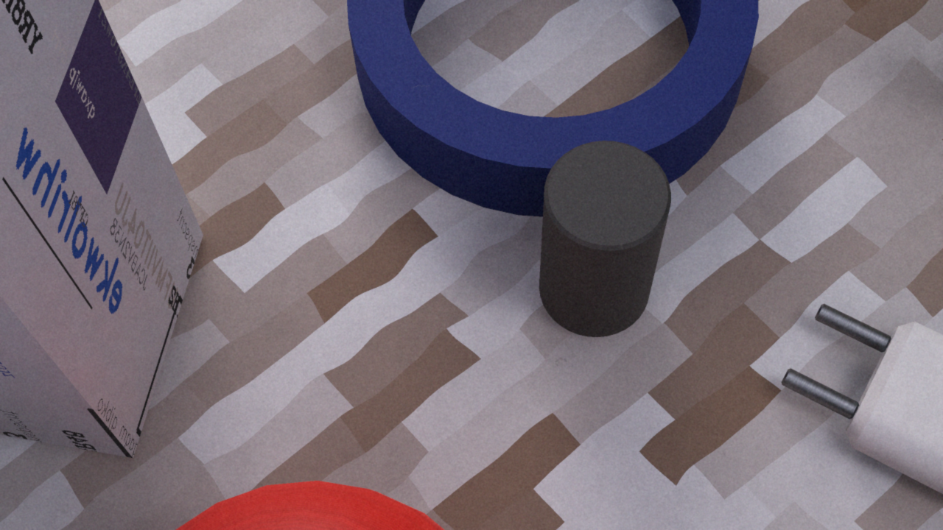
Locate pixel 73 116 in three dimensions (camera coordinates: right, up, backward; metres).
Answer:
(-0.074, 0.027, -0.238)

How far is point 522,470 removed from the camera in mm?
296

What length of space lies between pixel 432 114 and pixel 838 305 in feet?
0.359

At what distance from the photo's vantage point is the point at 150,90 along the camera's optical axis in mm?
346

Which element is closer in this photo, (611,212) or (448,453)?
(611,212)

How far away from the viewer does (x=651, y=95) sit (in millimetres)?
313

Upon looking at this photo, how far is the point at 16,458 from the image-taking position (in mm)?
300

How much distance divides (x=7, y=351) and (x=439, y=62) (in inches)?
5.83

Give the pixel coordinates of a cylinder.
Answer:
(601, 236)

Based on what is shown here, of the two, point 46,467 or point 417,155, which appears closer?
point 46,467

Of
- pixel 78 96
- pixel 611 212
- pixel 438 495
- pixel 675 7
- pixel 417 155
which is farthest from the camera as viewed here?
pixel 675 7

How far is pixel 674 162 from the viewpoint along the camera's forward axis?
32.0cm

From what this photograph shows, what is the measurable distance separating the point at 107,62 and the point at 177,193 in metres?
0.056

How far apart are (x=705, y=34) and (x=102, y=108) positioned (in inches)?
5.92

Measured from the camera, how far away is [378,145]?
337mm

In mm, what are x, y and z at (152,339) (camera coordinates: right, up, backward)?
(-74, -17, -299)

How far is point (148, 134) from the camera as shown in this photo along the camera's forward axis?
277 millimetres

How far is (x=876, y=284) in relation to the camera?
315 millimetres
